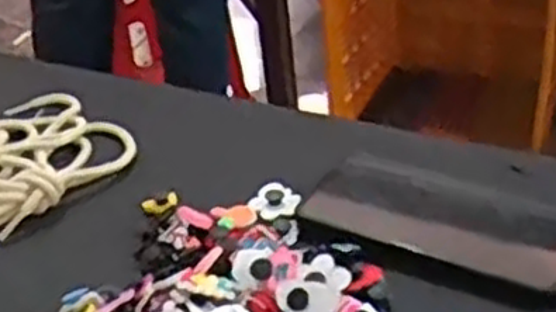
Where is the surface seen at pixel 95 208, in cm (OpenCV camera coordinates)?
(-11.4, 3.3, 57.7)

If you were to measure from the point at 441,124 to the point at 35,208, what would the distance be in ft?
5.766

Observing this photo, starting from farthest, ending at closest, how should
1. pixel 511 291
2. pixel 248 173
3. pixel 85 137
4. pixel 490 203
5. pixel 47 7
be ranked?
pixel 47 7
pixel 85 137
pixel 248 173
pixel 490 203
pixel 511 291

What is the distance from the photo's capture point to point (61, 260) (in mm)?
553

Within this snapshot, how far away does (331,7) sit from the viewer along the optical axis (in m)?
1.936

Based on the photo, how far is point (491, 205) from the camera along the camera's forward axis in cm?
51.5

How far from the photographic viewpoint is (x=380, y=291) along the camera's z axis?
1.574ft

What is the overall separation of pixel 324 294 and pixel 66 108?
30.5 centimetres

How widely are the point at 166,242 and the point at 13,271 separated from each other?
0.313ft

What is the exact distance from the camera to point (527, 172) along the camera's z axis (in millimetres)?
570

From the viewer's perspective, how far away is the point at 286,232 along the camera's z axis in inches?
20.80

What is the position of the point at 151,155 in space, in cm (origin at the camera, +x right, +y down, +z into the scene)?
(-8.5, 0.0, 61.9)

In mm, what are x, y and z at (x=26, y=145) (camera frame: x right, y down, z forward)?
(-169, -7, 627)

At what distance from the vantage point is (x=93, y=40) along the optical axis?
173.4 centimetres

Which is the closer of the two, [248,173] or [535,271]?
[535,271]

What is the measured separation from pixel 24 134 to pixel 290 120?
18.8 cm

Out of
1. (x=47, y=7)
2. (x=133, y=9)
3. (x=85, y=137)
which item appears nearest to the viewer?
(x=85, y=137)

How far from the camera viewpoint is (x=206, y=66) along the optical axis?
1705 mm

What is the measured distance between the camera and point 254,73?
2258mm

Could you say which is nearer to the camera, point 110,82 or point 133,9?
point 110,82

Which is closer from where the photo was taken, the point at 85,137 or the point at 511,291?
the point at 511,291

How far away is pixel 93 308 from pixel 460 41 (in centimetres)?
171.1

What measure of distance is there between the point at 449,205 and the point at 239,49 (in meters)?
1.791
